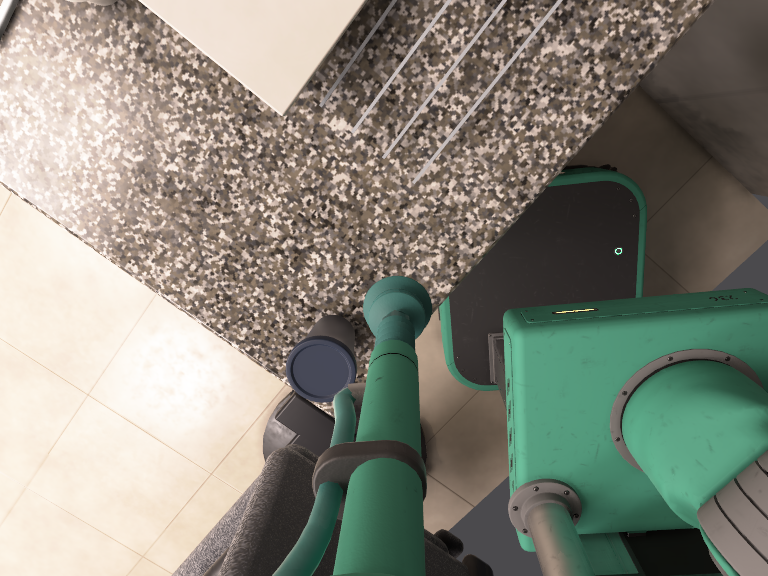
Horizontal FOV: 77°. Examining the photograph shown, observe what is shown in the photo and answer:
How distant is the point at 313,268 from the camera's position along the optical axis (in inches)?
20.68

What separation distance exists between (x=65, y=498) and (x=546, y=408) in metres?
1.94

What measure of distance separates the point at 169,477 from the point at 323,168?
5.383ft

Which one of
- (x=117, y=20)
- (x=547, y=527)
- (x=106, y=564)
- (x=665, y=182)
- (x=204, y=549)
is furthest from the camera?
(x=106, y=564)

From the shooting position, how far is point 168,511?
1.78 m

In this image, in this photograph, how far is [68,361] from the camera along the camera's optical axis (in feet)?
5.26

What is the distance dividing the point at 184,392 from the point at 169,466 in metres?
0.32

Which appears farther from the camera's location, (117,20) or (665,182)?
(665,182)

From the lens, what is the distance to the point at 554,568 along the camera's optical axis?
507 millimetres

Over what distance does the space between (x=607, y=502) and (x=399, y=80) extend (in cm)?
55.5

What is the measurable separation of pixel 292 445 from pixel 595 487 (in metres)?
0.67

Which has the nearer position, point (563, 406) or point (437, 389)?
point (563, 406)

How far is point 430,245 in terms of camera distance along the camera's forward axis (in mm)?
512

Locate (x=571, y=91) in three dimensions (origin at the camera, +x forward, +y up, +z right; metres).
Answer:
(0.459, 0.187, 0.178)

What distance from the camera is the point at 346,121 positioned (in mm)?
476

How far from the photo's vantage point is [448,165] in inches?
19.11

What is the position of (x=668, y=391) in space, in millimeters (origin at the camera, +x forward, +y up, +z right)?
(509, -109, 299)

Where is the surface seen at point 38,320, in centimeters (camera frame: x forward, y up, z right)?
(156.2, -10.5, -111.6)

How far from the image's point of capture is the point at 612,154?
4.357 feet

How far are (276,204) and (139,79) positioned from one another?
0.574ft

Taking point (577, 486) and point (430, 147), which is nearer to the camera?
point (430, 147)

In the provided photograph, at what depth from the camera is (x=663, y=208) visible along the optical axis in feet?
4.49

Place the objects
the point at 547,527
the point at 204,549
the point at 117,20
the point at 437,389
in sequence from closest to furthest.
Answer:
the point at 117,20 < the point at 547,527 < the point at 204,549 < the point at 437,389
